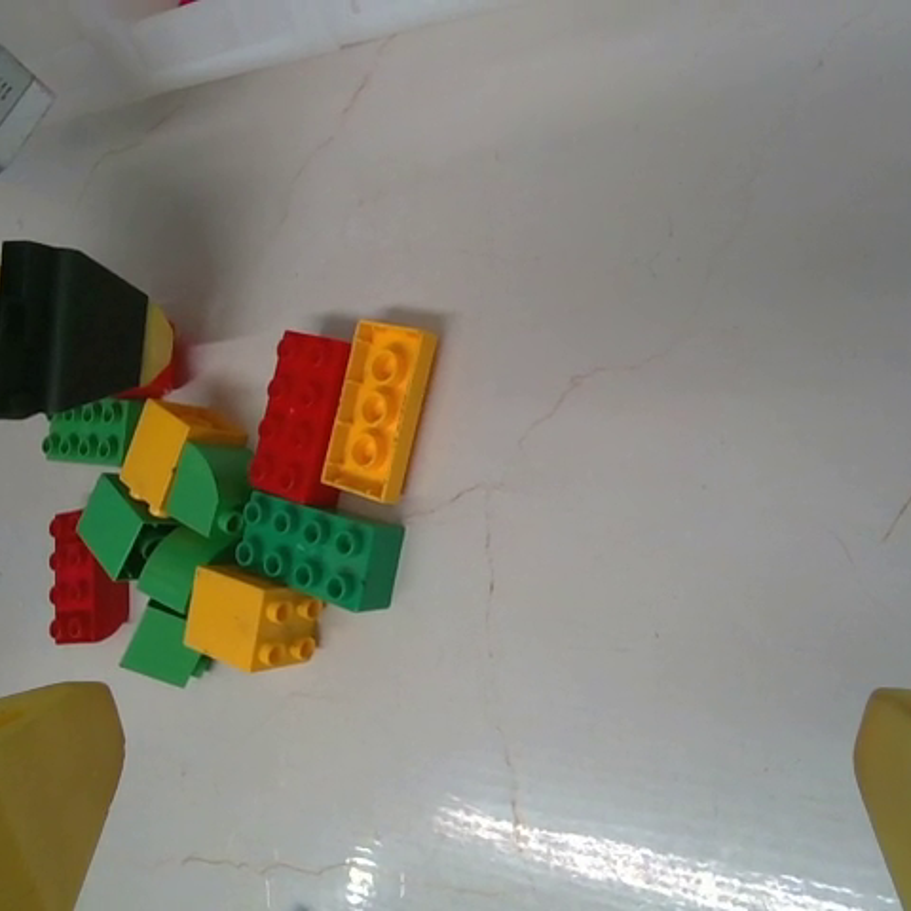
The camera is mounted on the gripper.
To nest the yellow-orange lego at pixel column 391, row 355 onto the yellow brick at pixel column 171, row 426, which horizontal direction must the yellow-orange lego at pixel column 391, row 355 move as the camera sees it: right or left?
Answer: Left
A gripper sweeps horizontally across the image from the right edge to the left edge. Which does it pass first, the yellow brick at pixel column 171, row 426 or the yellow-orange lego at pixel column 391, row 355?
Answer: The yellow-orange lego
